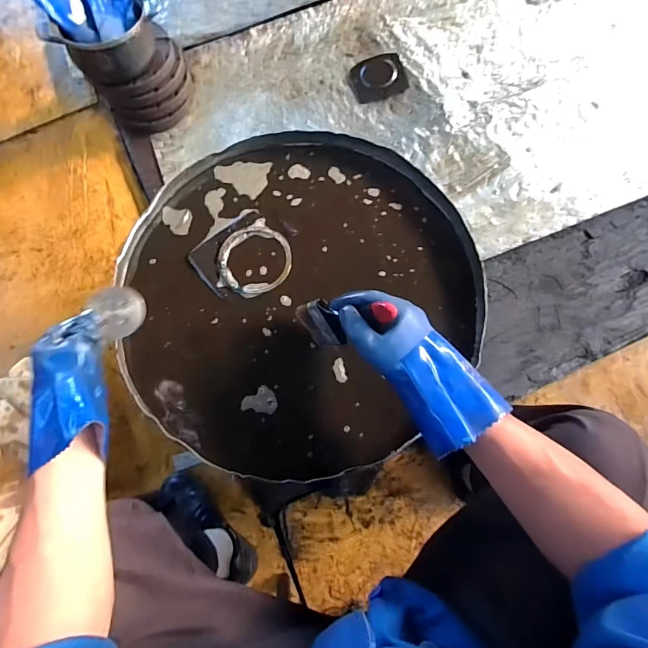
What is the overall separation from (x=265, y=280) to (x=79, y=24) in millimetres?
916

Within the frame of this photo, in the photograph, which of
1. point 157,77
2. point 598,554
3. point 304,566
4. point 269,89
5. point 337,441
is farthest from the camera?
point 269,89

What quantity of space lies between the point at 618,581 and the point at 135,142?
4.519 ft

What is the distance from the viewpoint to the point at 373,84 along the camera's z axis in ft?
4.03

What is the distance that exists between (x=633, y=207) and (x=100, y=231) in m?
1.47

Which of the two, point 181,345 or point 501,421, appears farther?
point 181,345

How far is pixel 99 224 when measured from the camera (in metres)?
1.13

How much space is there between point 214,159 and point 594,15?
1456 millimetres

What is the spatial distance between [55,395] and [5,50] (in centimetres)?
157.8

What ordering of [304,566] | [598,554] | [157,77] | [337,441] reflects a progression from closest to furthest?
[598,554] → [337,441] → [304,566] → [157,77]

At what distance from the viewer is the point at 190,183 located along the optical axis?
27.67 inches

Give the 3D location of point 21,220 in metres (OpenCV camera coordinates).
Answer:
(-0.875, -0.299, 1.126)

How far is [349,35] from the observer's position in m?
1.27

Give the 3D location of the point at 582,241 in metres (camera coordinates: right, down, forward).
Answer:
(0.680, -0.218, 1.076)

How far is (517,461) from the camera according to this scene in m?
0.41

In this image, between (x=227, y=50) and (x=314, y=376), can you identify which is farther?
(x=227, y=50)

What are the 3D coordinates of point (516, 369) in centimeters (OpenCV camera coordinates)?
(46.1, 10.9, 98.9)

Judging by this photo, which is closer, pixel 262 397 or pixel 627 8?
pixel 262 397

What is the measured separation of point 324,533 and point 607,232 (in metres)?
1.04

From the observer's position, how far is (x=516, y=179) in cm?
111.6

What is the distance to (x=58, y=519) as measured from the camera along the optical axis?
394 millimetres

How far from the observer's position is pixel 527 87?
122.1 centimetres

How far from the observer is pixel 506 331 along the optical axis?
3.254 feet
